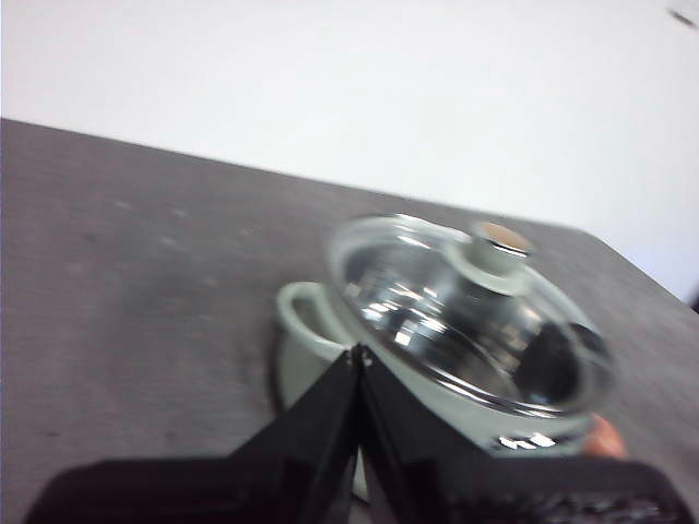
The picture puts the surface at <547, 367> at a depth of 43.8 cm.
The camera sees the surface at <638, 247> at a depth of 131.3 cm.
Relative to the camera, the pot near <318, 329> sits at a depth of 33.8 cm.
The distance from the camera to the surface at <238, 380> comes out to 42.2 cm.
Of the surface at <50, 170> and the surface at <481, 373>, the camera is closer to the surface at <481, 373>.
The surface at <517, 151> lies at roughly 101.0 cm from the camera.
